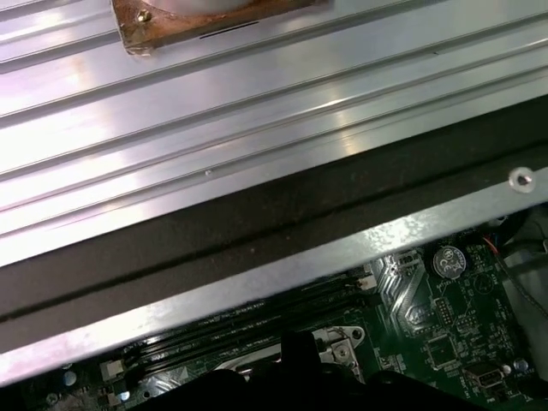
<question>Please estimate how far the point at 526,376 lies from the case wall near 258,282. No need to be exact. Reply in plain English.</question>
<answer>roughly 22 centimetres</answer>
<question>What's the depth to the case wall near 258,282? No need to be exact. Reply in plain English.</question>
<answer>That's 6 centimetres.</answer>
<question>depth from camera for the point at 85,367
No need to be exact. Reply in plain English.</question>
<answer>The camera is 19 centimetres from the point at 85,367.</answer>
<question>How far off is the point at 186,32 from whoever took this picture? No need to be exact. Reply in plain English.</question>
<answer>Maybe 24 centimetres.</answer>
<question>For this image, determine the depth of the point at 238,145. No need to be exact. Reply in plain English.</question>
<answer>That's 24 centimetres.</answer>
